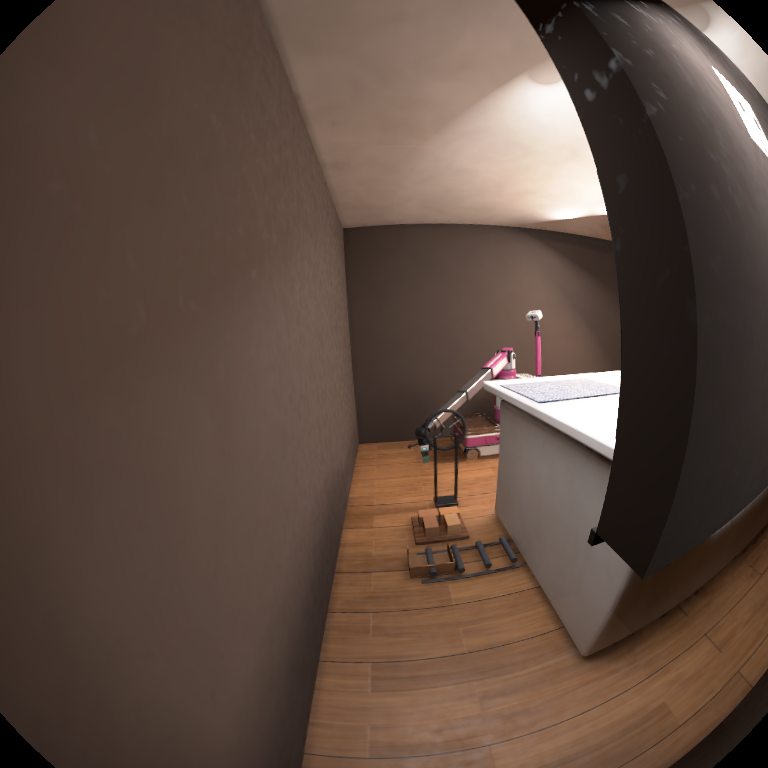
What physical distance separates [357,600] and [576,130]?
9.235 feet

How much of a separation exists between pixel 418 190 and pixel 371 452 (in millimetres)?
2529

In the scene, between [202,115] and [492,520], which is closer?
[202,115]

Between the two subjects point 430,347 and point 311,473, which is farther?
point 430,347

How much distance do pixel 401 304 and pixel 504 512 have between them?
2.280 meters

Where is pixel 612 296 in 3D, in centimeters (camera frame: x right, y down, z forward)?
(301.3, -115.4, 311.4)

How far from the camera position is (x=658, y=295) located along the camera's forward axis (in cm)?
24.0

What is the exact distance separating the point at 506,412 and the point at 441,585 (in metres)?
0.964

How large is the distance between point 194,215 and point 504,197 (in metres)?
2.688

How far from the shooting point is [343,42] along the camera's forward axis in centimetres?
63.9

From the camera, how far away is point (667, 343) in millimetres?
237

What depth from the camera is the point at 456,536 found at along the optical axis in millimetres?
1570

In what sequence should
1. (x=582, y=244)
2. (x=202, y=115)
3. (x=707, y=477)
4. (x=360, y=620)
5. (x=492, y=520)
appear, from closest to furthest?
(x=707, y=477)
(x=202, y=115)
(x=360, y=620)
(x=492, y=520)
(x=582, y=244)

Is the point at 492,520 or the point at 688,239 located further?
the point at 492,520

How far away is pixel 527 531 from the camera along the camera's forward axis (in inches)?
49.80

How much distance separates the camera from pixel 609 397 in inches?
45.81

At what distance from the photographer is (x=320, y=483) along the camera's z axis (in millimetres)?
1341

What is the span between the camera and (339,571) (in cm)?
138.0

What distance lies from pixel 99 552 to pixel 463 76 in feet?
6.087

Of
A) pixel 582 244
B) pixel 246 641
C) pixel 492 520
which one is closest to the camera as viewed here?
pixel 246 641

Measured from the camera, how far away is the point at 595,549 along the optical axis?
0.726 metres

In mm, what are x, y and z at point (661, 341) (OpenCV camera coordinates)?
(321, -49, 247)

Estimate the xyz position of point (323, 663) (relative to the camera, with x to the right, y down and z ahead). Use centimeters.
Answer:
(-23.2, 107.4, 80.5)
